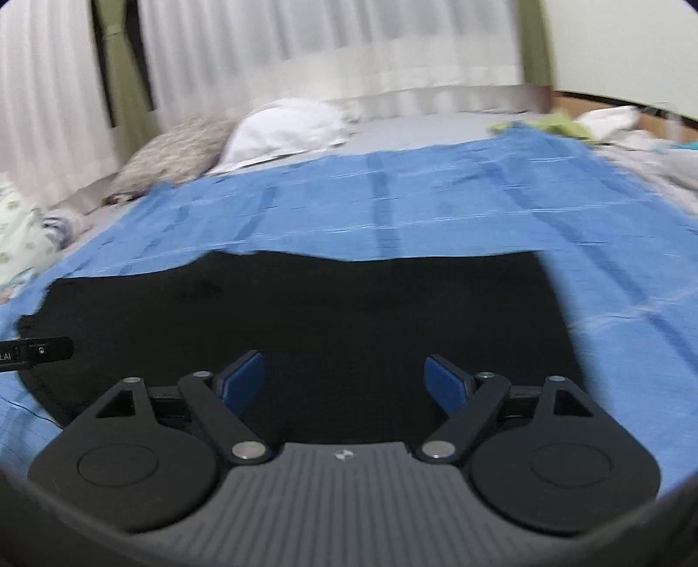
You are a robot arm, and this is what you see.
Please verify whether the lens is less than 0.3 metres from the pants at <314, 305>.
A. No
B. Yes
B
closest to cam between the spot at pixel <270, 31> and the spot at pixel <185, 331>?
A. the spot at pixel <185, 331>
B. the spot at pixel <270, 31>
A
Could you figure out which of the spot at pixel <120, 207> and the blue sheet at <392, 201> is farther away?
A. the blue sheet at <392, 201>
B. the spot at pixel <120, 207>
B
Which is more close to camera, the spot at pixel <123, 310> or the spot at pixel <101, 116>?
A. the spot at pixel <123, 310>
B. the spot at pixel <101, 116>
A
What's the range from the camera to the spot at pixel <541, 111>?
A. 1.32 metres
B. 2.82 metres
A
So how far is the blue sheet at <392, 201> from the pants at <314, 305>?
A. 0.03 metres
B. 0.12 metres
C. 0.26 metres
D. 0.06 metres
C
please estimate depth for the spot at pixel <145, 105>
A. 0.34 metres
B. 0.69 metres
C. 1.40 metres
C
